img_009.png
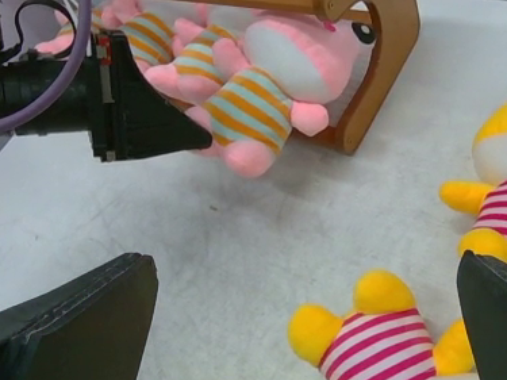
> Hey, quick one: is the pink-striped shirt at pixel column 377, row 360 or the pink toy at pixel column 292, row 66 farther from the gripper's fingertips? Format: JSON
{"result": "pink toy"}
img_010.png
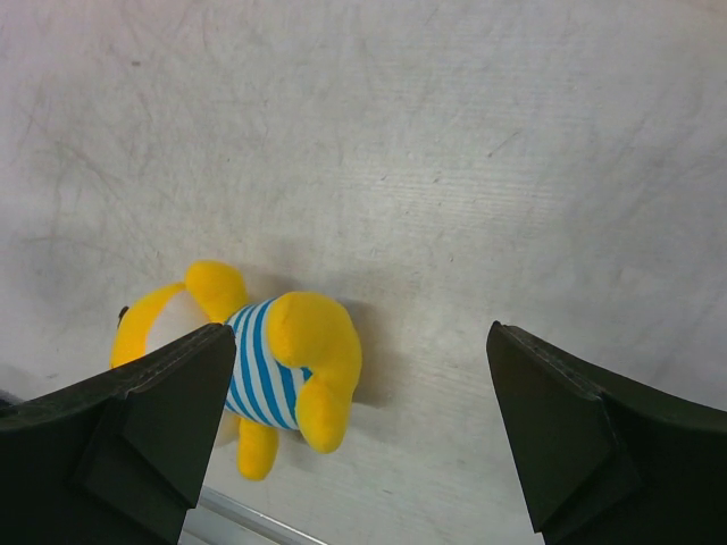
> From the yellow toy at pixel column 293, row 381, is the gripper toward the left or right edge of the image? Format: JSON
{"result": "right"}
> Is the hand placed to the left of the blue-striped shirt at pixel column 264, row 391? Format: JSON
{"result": false}
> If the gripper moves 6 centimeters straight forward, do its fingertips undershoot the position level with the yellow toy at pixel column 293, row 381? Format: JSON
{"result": false}
